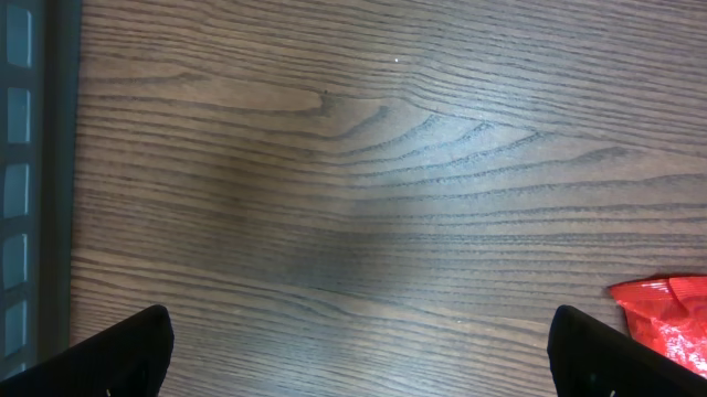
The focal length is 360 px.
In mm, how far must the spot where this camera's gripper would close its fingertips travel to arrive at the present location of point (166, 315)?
49

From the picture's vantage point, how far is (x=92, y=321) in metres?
0.239

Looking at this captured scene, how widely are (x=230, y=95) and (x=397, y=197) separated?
0.393 ft

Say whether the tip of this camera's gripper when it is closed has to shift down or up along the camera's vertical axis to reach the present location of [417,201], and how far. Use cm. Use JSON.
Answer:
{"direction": "up", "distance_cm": 3.3}

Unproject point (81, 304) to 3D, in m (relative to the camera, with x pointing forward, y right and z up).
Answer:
(0.238, -0.184, -0.071)

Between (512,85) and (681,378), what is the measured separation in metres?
0.187

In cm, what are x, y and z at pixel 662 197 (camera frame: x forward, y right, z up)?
(22.1, 19.1, 0.1)

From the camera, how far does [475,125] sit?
217 mm

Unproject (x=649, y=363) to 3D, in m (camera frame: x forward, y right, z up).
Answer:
(0.064, 0.053, -0.029)

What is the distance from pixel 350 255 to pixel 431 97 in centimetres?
11.0

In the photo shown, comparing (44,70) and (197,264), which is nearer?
(44,70)

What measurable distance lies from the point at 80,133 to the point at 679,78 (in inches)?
14.44

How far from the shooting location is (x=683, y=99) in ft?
0.699

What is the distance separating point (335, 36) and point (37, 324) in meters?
0.236

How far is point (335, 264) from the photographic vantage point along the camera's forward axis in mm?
231

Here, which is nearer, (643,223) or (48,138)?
(48,138)

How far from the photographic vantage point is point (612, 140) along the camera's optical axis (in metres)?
0.217

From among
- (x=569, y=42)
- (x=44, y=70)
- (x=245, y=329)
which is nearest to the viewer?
(x=44, y=70)

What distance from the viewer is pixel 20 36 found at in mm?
166

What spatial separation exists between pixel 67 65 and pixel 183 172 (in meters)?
0.086

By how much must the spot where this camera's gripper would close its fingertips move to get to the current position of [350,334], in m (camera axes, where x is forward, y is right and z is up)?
(0.142, -0.002, -0.056)

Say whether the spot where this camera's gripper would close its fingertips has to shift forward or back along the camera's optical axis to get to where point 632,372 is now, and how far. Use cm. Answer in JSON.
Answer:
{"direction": "back", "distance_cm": 3.2}

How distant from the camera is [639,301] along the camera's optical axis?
0.754ft

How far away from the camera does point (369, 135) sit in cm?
21.9

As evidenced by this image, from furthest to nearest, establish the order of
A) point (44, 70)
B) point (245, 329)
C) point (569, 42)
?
point (245, 329), point (569, 42), point (44, 70)

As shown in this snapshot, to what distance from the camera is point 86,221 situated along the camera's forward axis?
23.0 cm
